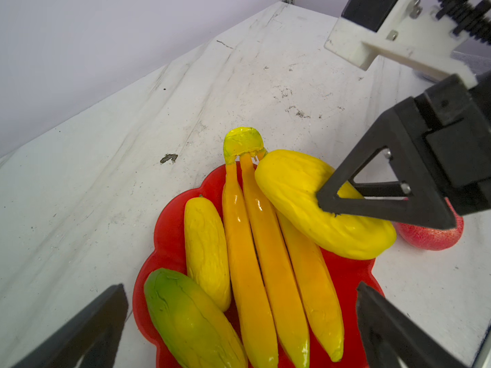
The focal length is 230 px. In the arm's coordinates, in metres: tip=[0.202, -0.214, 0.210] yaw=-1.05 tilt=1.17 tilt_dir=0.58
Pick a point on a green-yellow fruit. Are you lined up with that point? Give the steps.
Green-yellow fruit: at (194, 328)
Going straight down, the gripper lands at: (261, 340)
Gap right in the image ~ -0.056 m
Gap up in the image ~ 0.008 m
Image right, in the arm's axes = (cos(yaw), sin(yaw)) = (cos(-1.05), sin(-1.05)) = (0.498, -0.867)
Image up, in the arm's axes = (-sin(yaw), cos(yaw)) = (0.867, 0.498)
Move = gap right * image right + gap up * image up = -0.056 * (0.498, -0.867) + 0.008 * (0.867, 0.498) = (-0.021, 0.053) m
New position = tip + move = (0.202, -0.214) + (-0.021, 0.053) = (0.181, -0.161) m
Distance to move = sqrt((-0.021)**2 + 0.053**2) = 0.057 m
Lined up (within 0.02 m)? 0.057 >= 0.02, so no
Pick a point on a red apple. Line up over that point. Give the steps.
Red apple: at (429, 239)
Going straight down, the gripper lands at: (261, 340)
Gap right in the image ~ 0.180 m
Gap up in the image ~ 0.079 m
Image right, in the arm's axes = (cos(yaw), sin(yaw)) = (cos(-1.05), sin(-1.05)) = (0.498, -0.867)
Image up, in the arm's axes = (-sin(yaw), cos(yaw)) = (0.867, 0.498)
Move = gap right * image right + gap up * image up = 0.180 * (0.498, -0.867) + 0.079 * (0.867, 0.498) = (0.158, -0.117) m
New position = tip + move = (0.202, -0.214) + (0.158, -0.117) = (0.360, -0.331) m
Distance to move = sqrt(0.158**2 + (-0.117)**2) = 0.197 m
Lined up before moving (within 0.02 m)? 0.197 >= 0.02, so no
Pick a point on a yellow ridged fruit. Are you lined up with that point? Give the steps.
Yellow ridged fruit: at (292, 175)
Going straight down, the gripper lands at: (261, 340)
Gap right in the image ~ 0.038 m
Gap up in the image ~ 0.103 m
Image right, in the arm's axes = (cos(yaw), sin(yaw)) = (cos(-1.05), sin(-1.05)) = (0.498, -0.867)
Image up, in the arm's axes = (-sin(yaw), cos(yaw)) = (0.867, 0.498)
Move = gap right * image right + gap up * image up = 0.038 * (0.498, -0.867) + 0.103 * (0.867, 0.498) = (0.108, 0.018) m
New position = tip + move = (0.202, -0.214) + (0.108, 0.018) = (0.310, -0.196) m
Distance to move = sqrt(0.108**2 + 0.018**2) = 0.109 m
Lined up (within 0.02 m)? 0.109 >= 0.02, so no
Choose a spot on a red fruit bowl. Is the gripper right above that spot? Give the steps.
Red fruit bowl: at (349, 271)
Going straight down, the gripper lands at: (261, 340)
Gap right in the image ~ 0.094 m
Gap up in the image ~ 0.056 m
Image right, in the arm's axes = (cos(yaw), sin(yaw)) = (cos(-1.05), sin(-1.05)) = (0.498, -0.867)
Image up, in the arm's axes = (-sin(yaw), cos(yaw)) = (0.867, 0.498)
Move = gap right * image right + gap up * image up = 0.094 * (0.498, -0.867) + 0.056 * (0.867, 0.498) = (0.095, -0.054) m
New position = tip + move = (0.202, -0.214) + (0.095, -0.054) = (0.297, -0.268) m
Distance to move = sqrt(0.095**2 + (-0.054)**2) = 0.109 m
Lined up (within 0.02 m)? 0.109 >= 0.02, so no
